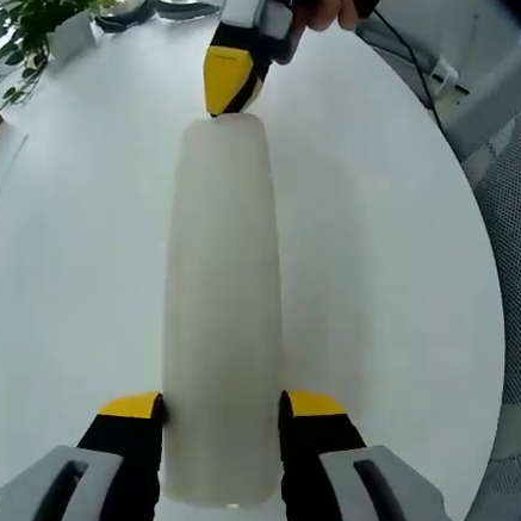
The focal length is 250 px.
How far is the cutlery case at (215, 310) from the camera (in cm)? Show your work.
Real size ≈ 5.2 cm
Edge pixels: (165, 310), (281, 310)
Size in pixels = 281 - 165 = 116 px
Depth = focal length * real size / size in pixels = 250 * 5.2 / 116 = 11.2 cm
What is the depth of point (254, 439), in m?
0.088
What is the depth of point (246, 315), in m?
0.104
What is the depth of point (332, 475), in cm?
5.2
